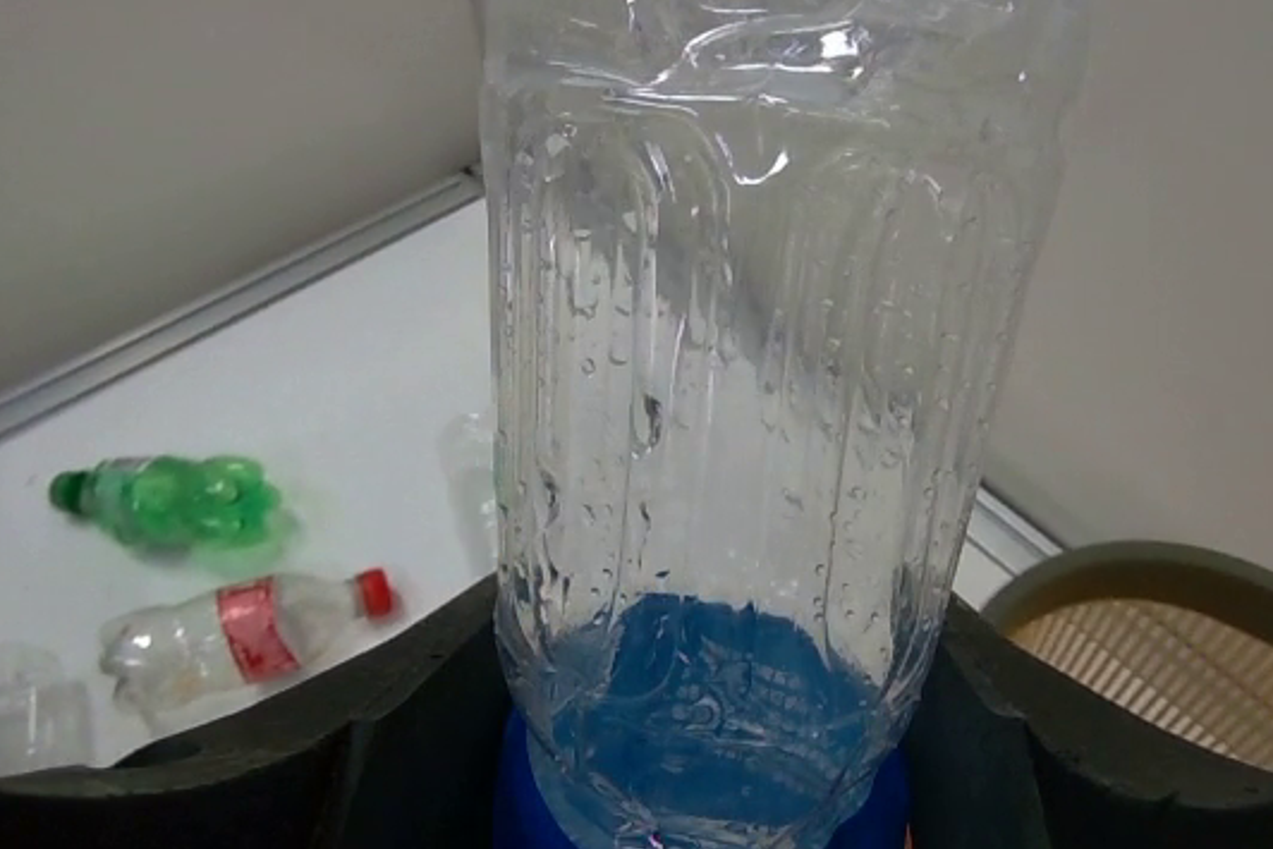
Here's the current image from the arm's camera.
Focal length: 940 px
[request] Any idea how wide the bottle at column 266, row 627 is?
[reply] 0.059 m or so.
